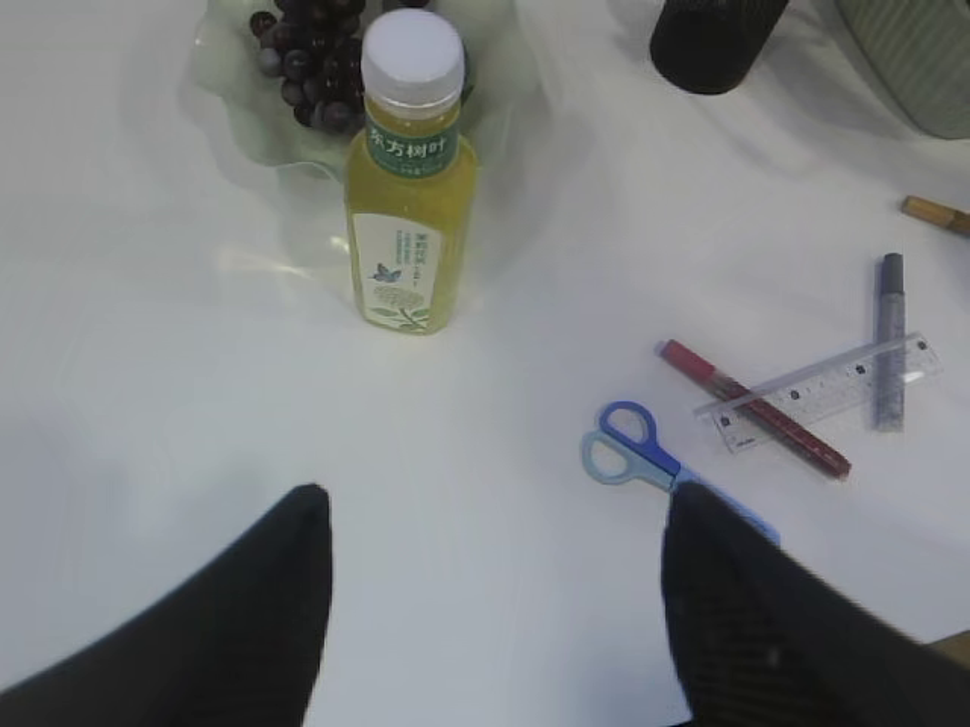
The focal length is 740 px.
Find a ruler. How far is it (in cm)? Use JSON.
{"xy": [823, 390], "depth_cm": 47.4}
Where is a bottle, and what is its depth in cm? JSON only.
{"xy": [413, 167], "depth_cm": 32.7}
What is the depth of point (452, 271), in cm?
40.1
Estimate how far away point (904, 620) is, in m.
0.423
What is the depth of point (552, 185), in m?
0.521
